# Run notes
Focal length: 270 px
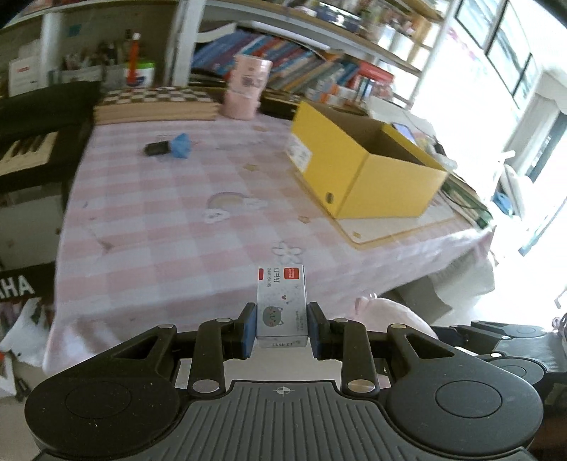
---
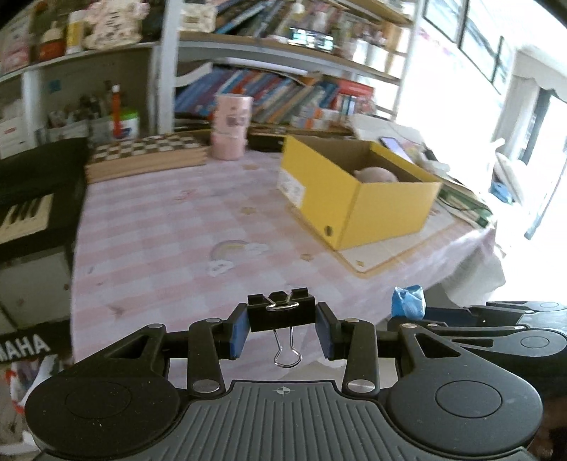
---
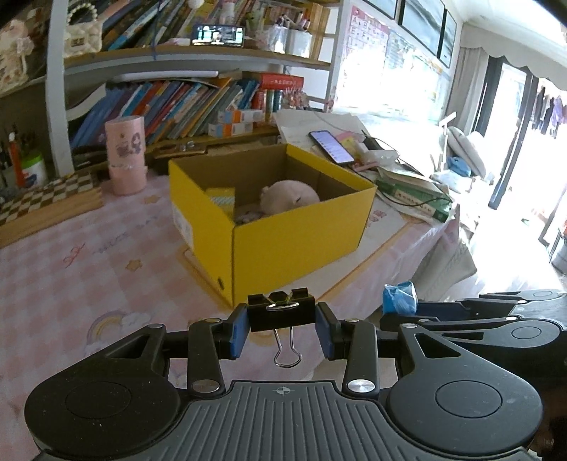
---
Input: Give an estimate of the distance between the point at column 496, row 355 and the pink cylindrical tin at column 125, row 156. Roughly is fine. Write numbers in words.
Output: sixty-one centimetres
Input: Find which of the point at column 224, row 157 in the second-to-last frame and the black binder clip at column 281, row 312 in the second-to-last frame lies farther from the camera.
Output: the point at column 224, row 157 in the second-to-last frame
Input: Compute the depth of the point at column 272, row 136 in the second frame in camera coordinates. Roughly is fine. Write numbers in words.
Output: seventy centimetres
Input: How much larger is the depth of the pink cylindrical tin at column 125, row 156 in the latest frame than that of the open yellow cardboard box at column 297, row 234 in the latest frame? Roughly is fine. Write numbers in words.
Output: fifteen centimetres
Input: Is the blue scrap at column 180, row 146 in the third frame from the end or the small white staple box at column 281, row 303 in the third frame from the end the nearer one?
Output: the small white staple box
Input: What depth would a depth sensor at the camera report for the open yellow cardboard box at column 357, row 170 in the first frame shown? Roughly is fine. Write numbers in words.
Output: thirty-five centimetres
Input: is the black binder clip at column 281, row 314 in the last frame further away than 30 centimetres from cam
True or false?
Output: false
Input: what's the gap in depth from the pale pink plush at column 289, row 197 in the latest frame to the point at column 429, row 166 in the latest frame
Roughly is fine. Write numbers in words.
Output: one hundred seventy-four centimetres
